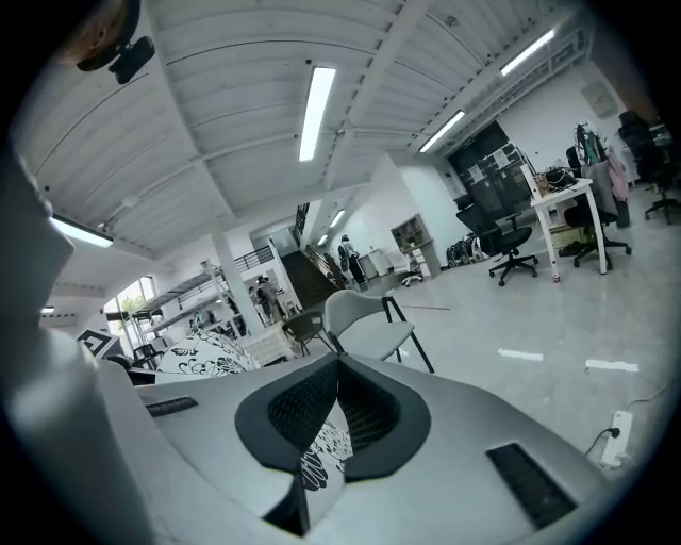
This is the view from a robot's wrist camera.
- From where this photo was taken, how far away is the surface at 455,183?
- The depth is 364 centimetres.
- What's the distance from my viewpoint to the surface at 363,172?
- The camera is 348 centimetres from the surface at 363,172.
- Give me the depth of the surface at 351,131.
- Roughly 186 centimetres.
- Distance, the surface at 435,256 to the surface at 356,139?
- About 264 centimetres, straight-line.
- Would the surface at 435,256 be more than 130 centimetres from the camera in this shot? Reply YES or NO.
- YES
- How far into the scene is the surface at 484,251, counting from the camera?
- Roughly 154 centimetres.
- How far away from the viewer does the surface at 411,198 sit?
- It's roughly 295 centimetres from the lens.
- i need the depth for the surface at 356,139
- Roughly 231 centimetres from the viewpoint.
